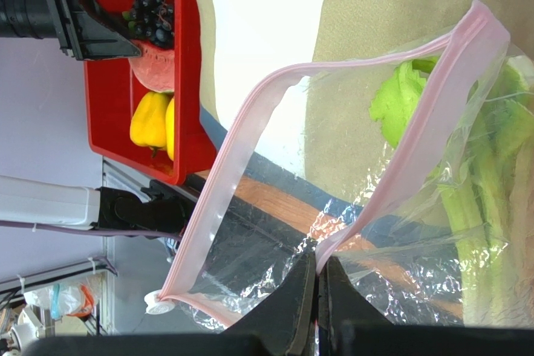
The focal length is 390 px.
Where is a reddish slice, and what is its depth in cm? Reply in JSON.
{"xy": [153, 68], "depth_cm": 58.8}
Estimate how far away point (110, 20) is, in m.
0.57
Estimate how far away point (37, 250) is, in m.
0.82
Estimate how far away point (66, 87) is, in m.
0.73
